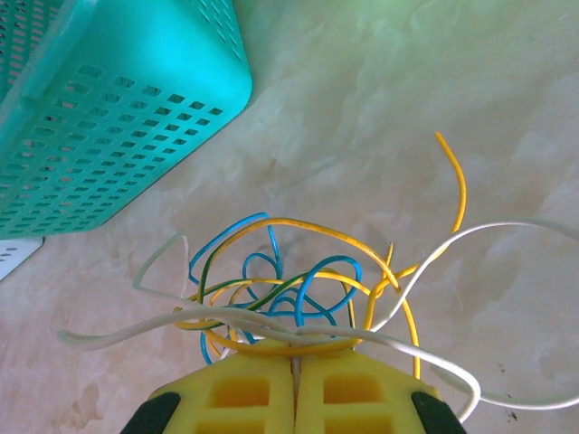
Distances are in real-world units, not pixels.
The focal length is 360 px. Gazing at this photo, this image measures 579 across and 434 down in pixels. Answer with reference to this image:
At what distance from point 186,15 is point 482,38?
0.391 feet

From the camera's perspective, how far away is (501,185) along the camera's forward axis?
12.3cm

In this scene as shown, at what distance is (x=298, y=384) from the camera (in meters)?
0.067

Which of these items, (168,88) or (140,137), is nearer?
(168,88)

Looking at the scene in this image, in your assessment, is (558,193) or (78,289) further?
(78,289)

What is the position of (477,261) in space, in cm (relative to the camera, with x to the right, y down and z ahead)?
(6.5, 1.4, 12.4)

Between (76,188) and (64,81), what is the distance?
0.100 m

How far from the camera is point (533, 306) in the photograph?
11.2cm

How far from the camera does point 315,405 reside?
60 mm

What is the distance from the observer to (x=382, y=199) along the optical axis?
149 mm

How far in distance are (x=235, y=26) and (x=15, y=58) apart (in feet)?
0.805

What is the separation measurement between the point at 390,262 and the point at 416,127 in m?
0.057

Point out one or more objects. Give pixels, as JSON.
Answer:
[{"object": "cables", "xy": [298, 280]}]

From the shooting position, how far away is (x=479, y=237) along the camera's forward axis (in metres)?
0.125

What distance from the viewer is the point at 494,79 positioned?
0.132 m

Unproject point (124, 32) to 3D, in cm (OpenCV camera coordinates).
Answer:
(-5.9, -6.7, 12.6)

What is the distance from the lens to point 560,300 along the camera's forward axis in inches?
4.24

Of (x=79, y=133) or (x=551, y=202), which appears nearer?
(x=551, y=202)
